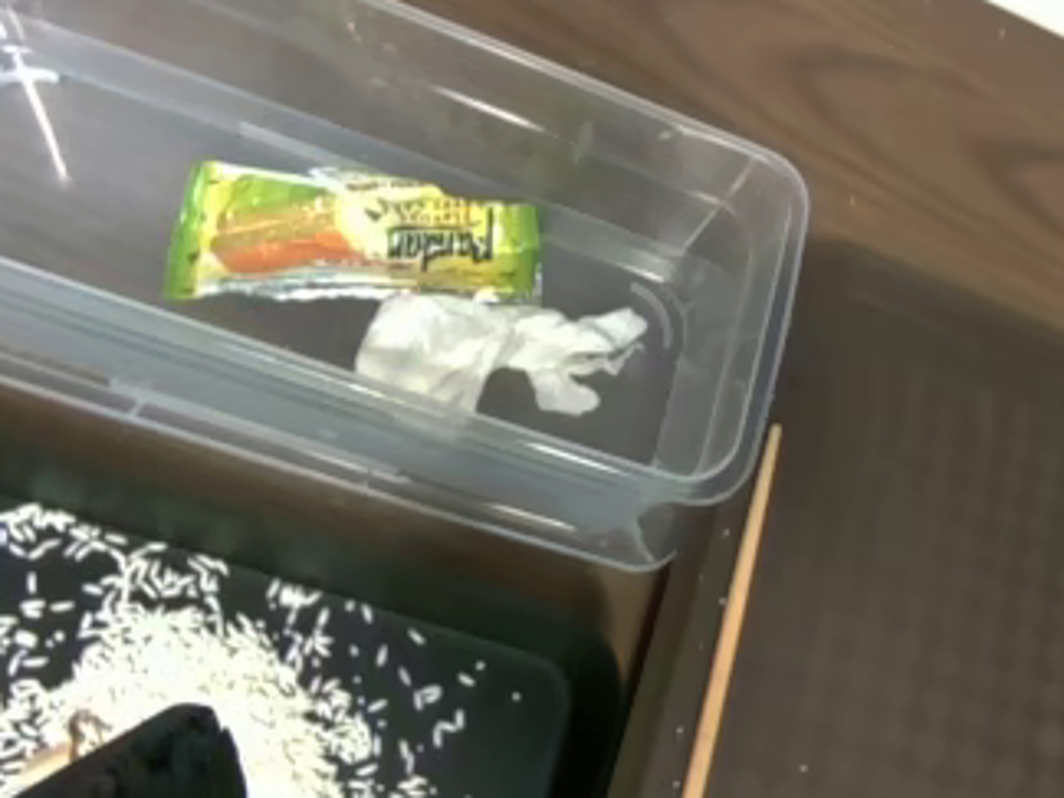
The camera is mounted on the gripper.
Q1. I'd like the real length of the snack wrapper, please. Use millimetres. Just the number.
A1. 131

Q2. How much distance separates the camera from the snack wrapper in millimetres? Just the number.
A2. 410

